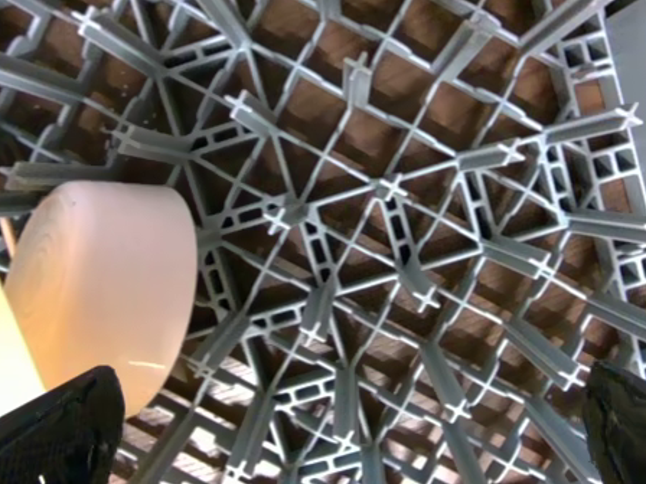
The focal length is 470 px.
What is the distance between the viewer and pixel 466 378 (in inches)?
11.63

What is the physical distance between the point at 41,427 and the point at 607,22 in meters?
0.302

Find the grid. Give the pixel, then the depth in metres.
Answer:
(391,193), 0.278 metres

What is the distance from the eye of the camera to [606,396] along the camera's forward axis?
0.086 metres

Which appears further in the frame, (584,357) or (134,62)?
(584,357)

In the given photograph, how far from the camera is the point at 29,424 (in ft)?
0.236

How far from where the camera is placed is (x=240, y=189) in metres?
0.284

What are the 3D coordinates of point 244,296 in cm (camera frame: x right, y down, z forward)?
(-4.8, 3.4, 29.4)

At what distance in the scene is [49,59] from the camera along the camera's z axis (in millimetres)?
291

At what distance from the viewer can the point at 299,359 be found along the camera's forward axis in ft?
0.955

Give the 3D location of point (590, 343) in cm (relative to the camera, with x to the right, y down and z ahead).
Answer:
(17.1, 6.5, 29.0)

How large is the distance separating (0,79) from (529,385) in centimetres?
34.3

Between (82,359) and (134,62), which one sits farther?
(134,62)

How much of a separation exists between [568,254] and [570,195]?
38 mm

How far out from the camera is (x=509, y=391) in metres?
0.290

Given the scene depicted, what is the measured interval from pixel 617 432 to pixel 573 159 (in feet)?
0.750

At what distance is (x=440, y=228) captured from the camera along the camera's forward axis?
283 mm

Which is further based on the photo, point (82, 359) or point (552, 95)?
point (552, 95)
